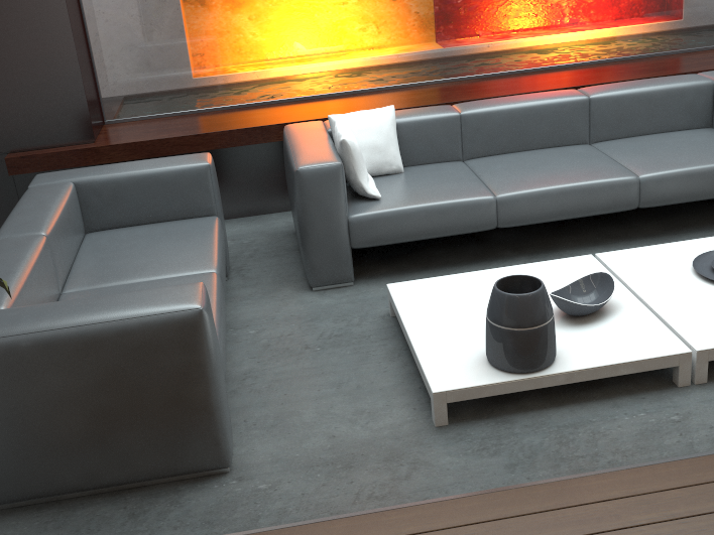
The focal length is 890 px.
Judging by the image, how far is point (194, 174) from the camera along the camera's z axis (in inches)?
178

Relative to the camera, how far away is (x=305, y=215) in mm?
4372

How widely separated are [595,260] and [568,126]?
3.90ft

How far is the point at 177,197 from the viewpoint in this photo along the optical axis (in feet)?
14.9

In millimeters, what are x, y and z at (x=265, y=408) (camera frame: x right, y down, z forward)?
(-362, 560, 3565)

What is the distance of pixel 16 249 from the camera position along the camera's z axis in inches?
141

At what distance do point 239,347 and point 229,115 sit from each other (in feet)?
7.03

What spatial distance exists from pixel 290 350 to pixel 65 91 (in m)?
2.35

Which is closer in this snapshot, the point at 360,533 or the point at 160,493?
the point at 360,533

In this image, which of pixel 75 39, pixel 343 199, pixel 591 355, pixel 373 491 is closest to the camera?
pixel 373 491

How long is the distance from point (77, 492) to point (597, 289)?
2.21 m

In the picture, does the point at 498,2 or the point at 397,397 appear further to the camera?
the point at 498,2

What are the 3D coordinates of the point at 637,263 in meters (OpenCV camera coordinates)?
(1.30, -0.02, 4.13)

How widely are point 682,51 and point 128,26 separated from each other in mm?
3734

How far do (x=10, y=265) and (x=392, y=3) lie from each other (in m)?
3.30

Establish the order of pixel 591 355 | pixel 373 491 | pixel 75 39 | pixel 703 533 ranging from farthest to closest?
pixel 75 39, pixel 591 355, pixel 373 491, pixel 703 533

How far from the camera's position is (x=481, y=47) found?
596cm

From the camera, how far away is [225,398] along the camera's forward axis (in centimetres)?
313

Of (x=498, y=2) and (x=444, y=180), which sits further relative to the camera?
(x=498, y=2)

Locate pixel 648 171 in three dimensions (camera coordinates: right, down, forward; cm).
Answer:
(150, -49, 459)

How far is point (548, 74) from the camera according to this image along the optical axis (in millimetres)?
5957

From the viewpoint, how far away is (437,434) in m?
3.28

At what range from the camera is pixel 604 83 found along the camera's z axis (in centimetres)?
557
